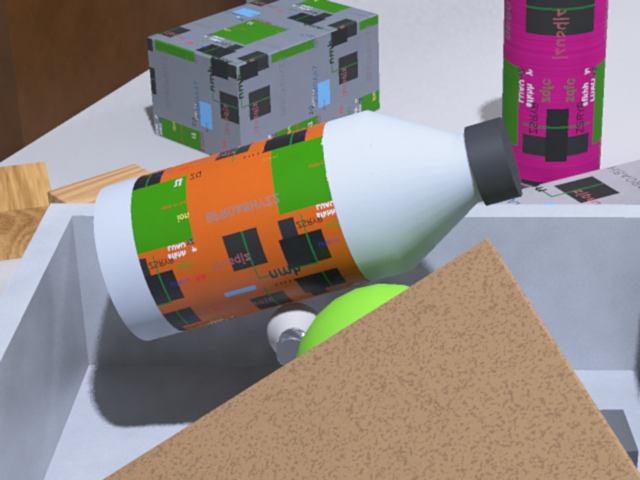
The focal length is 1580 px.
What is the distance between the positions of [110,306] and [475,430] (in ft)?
1.051

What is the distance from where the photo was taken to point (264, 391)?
42.1 cm

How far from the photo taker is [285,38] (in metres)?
0.889

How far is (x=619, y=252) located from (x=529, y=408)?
0.280 m

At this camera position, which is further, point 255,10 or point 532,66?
point 255,10

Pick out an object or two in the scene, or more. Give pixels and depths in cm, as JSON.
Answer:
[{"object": "bulb", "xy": [289, 329], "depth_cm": 57.8}, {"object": "box", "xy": [263, 72], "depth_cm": 86.8}]

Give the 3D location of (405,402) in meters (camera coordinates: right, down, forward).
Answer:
(0.021, 0.041, 0.395)

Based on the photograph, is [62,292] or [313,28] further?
[313,28]

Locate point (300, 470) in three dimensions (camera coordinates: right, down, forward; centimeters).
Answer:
(-0.5, 5.8, 39.7)

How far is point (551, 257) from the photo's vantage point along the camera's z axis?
0.647 metres

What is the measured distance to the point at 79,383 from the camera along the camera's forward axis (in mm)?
669

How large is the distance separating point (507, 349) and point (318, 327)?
0.157 meters

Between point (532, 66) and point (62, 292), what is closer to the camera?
point (62, 292)

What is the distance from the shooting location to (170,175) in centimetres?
58.6

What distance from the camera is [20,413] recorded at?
576 mm

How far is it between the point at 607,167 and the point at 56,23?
1532 millimetres

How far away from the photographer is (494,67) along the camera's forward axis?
1008 mm

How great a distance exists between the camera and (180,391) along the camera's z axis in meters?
0.665
